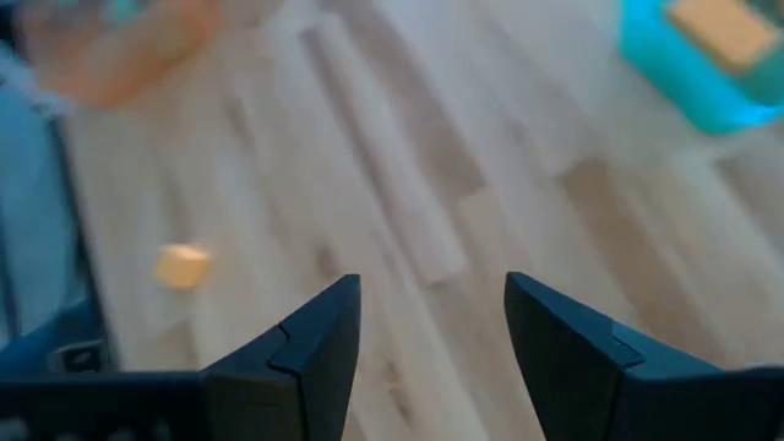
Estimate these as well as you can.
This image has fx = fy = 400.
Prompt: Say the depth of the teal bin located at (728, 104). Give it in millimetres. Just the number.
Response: 223

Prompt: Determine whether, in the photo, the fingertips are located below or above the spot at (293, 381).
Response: above

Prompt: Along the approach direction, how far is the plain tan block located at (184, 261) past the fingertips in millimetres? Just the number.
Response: 232

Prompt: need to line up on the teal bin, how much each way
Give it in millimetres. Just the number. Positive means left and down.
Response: -175, -39

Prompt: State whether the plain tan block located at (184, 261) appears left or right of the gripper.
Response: left

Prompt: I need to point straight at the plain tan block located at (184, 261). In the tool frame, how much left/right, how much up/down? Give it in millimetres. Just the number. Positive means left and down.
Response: 211, 107

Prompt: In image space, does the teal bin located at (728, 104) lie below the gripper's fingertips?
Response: no

